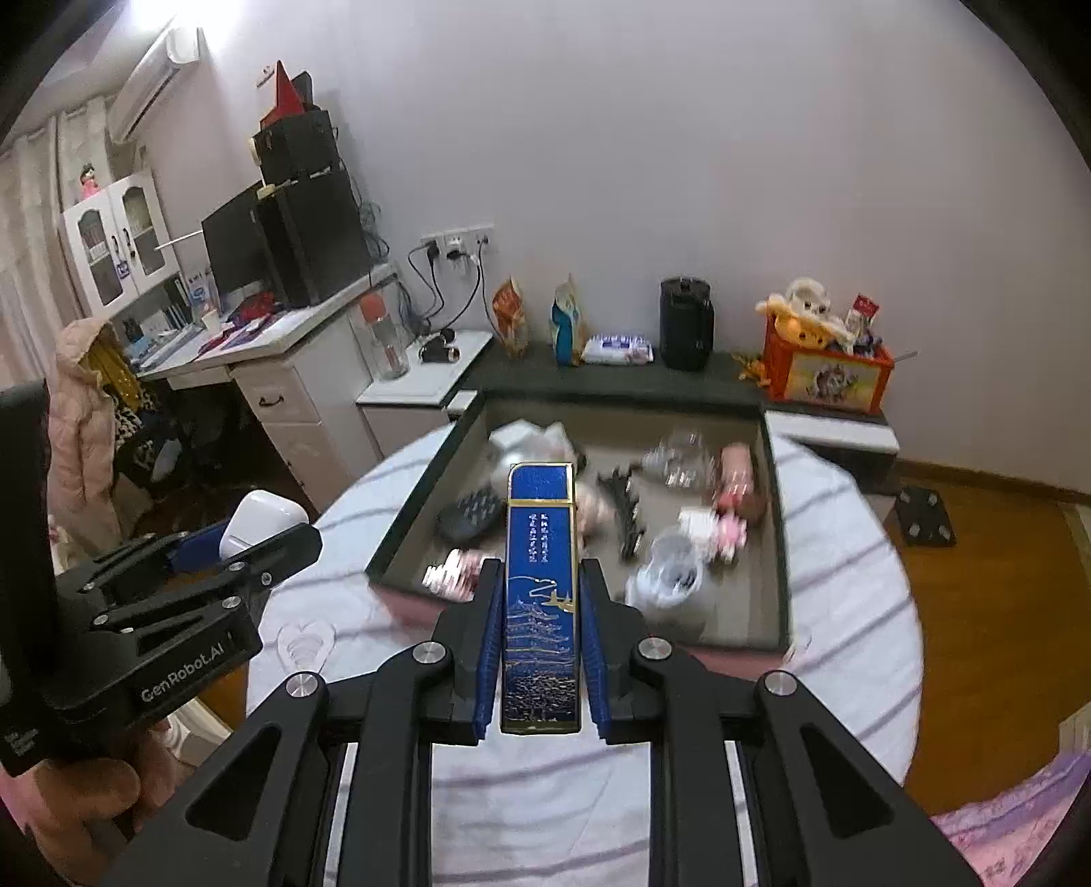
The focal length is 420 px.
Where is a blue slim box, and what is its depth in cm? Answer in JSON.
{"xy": [539, 691], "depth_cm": 8.8}
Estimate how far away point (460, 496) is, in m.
0.385
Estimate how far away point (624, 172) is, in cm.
86.1
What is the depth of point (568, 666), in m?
0.090
